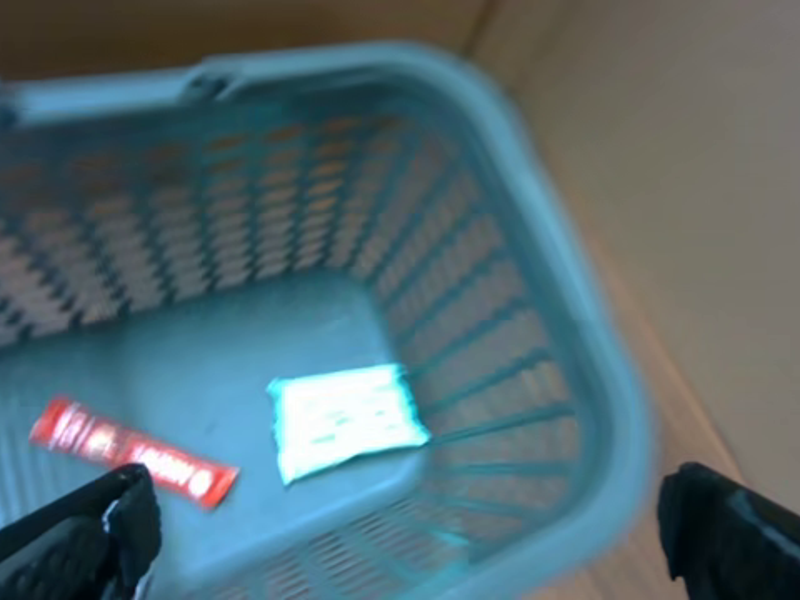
If this photo were flipped horizontally, would the pale tissue pack appear on the right or left side of the gripper? right
Swiping the pale tissue pack toward the gripper: right or left, from the camera's view? right
